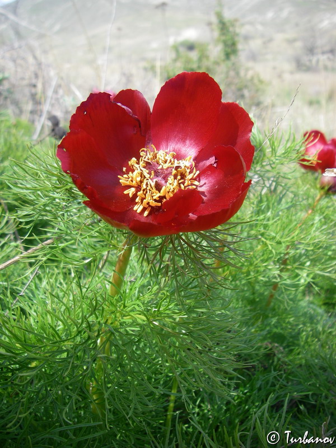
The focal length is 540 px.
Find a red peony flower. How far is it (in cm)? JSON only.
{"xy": [161, 156], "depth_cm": 22.0}
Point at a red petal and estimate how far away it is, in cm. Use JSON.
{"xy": [185, 113], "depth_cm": 22.4}
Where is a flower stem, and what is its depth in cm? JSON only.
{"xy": [103, 339], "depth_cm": 21.8}
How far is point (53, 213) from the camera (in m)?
0.23
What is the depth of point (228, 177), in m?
0.20
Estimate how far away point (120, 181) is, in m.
0.21
